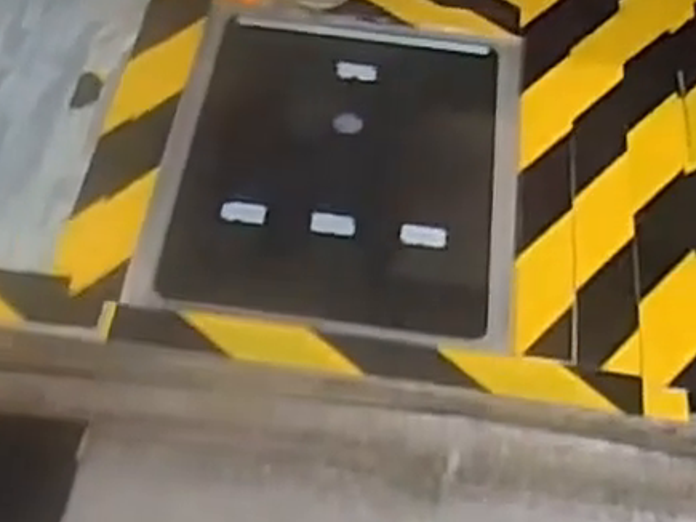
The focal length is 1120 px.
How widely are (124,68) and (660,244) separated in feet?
1.312

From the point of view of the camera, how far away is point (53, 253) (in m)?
0.701

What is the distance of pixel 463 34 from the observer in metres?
0.868

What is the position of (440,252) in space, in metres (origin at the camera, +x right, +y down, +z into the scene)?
(0.061, -0.006, 0.733)

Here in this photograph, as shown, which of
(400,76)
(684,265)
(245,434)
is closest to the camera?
(245,434)

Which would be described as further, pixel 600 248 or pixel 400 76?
pixel 400 76

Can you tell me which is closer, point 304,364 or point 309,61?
point 304,364

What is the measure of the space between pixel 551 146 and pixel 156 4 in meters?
0.321

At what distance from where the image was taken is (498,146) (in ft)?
2.606

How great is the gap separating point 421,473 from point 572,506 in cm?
9.3

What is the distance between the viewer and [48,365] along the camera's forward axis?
26.41 inches

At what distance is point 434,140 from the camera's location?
31.30 inches

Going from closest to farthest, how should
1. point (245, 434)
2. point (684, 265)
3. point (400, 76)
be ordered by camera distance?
point (245, 434) → point (684, 265) → point (400, 76)

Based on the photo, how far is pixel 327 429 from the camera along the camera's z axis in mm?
666

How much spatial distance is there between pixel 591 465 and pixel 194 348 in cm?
24.5

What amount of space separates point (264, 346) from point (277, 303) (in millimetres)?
36

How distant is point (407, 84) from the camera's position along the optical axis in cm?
82.8

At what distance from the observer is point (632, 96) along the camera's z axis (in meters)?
0.843

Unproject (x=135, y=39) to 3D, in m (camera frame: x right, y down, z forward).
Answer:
(-0.160, -0.166, 0.837)

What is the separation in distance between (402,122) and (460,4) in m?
0.154

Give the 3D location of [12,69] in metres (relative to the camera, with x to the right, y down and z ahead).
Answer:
(-0.244, -0.139, 0.806)

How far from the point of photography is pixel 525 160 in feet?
2.590

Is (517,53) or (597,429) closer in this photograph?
(597,429)
